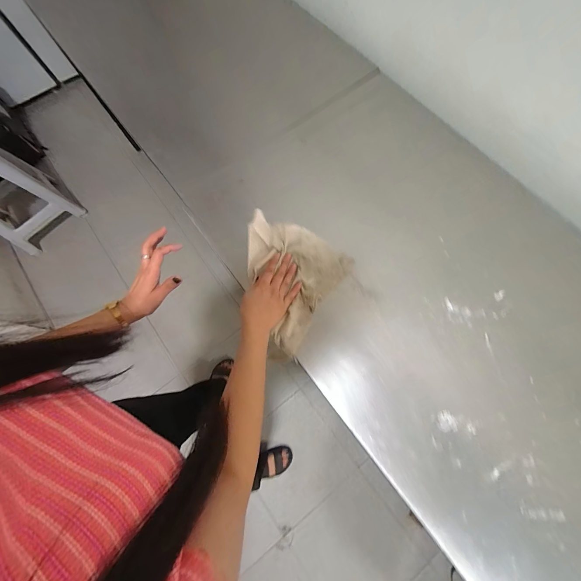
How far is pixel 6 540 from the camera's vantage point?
135mm

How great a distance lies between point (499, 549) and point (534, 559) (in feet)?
0.17

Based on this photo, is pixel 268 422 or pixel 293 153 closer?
pixel 293 153

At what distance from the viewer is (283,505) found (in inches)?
44.33

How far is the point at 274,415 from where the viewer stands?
1208 millimetres

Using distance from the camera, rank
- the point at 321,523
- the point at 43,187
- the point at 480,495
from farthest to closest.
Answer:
the point at 43,187 → the point at 321,523 → the point at 480,495

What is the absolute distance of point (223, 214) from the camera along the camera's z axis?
66.3 centimetres

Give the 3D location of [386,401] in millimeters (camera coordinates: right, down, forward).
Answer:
(170, 196, 474)

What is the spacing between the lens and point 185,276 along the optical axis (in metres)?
1.29

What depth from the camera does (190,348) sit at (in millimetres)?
1304

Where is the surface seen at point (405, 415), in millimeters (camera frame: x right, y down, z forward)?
(199, 216, 465)

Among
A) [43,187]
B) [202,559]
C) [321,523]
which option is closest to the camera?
[202,559]

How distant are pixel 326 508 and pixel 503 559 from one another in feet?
2.94

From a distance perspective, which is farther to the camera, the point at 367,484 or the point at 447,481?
the point at 367,484

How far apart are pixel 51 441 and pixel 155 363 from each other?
1193 mm

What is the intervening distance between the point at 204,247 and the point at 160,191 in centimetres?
92.8

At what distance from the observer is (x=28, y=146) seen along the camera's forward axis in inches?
63.24

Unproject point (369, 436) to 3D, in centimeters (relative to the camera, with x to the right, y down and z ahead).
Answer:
(13.4, 24.7, 45.7)

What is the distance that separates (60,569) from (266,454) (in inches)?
45.80

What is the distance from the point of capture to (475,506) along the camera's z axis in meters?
0.42

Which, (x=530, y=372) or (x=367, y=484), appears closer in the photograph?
(x=530, y=372)

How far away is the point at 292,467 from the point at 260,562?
0.34 meters

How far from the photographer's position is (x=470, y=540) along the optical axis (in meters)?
0.41
